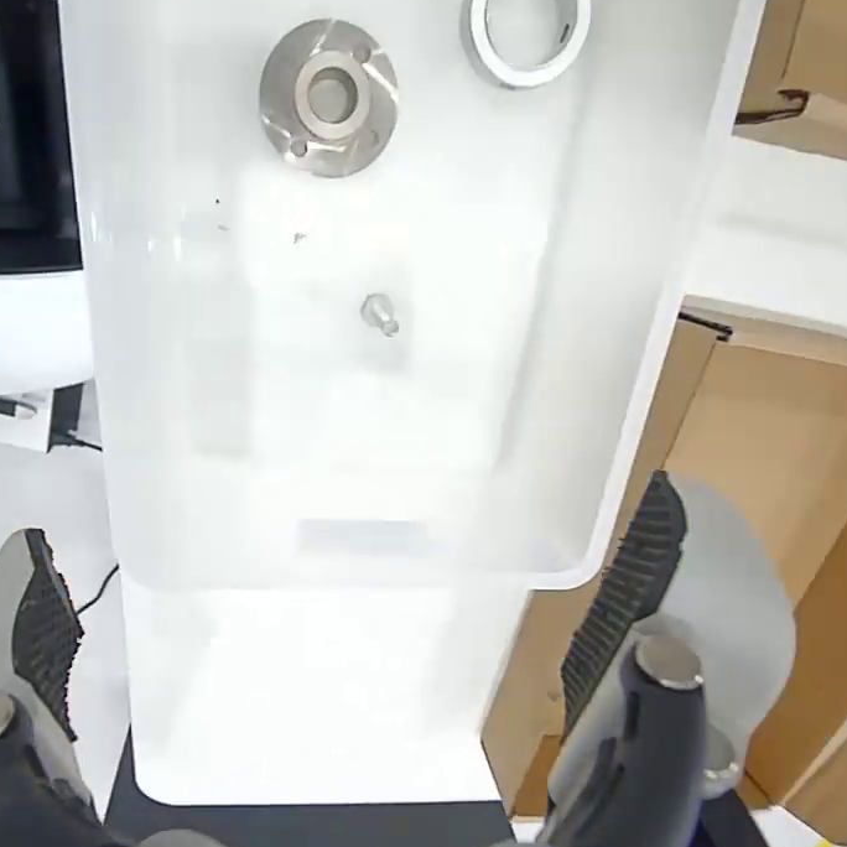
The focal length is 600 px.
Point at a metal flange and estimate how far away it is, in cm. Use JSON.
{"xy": [327, 99], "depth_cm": 22.7}
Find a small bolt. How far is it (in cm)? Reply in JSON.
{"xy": [378, 315], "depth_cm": 28.7}
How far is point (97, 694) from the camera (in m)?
1.371
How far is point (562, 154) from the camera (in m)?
0.260
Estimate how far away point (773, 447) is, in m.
0.345
